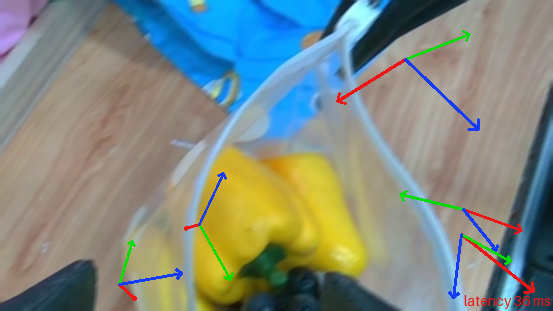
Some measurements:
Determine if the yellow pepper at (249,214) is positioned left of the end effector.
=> No
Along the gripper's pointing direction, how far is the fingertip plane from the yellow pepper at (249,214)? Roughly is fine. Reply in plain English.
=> The approach depth from the fingertips to the yellow pepper at (249,214) is about 62 millimetres.
